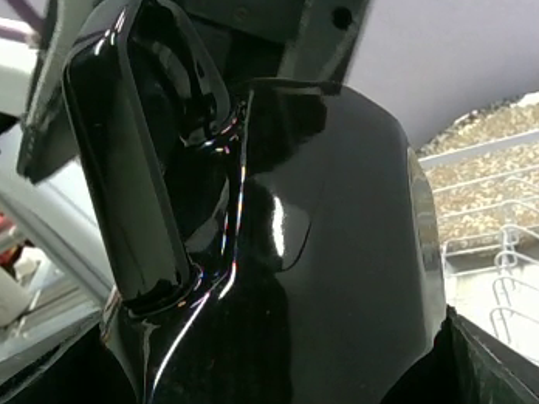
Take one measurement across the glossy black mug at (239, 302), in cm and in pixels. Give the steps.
Real size: about 6.9 cm
Opposite edges: (108, 308), (444, 295)
Size in pixels = sqrt((444 - 108)^2 + (308 - 295)^2) = 336 px
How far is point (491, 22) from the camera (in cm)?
74.8
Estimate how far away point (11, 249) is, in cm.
126.3
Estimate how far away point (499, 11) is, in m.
0.74
